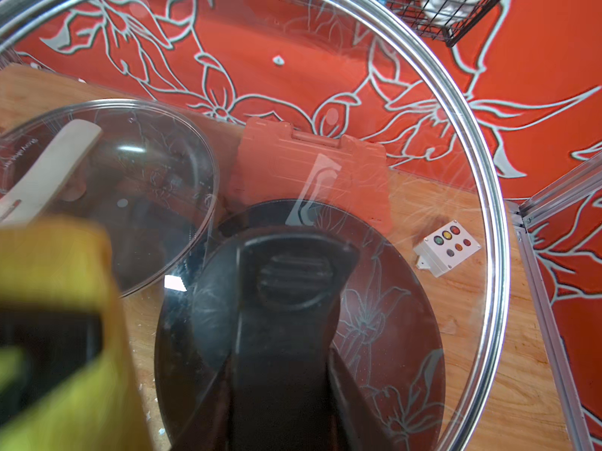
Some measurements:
Q: So how far away from us is the spot at pixel (533, 273) in this picture (cm)? No need to be exact.
A: approx. 53 cm
Q: Need to know the nearer one: the spot at pixel (526, 118) or the spot at pixel (296, 265).
A: the spot at pixel (296, 265)
Q: how far is it the spot at pixel (139, 24) to the spot at pixel (496, 30)
Measure in cm. No need to be exact.
A: approx. 58 cm
Q: The spot at pixel (496, 30): more than 30 cm from the lens or not? True or false?
A: true
Q: So how far away from us is the spot at pixel (46, 186) in this picture (cm)? No need to be exact.
A: approx. 24 cm
Q: distance the spot at pixel (46, 186) and the spot at pixel (533, 273)
Measure in cm. No need to be exact.
A: approx. 79 cm
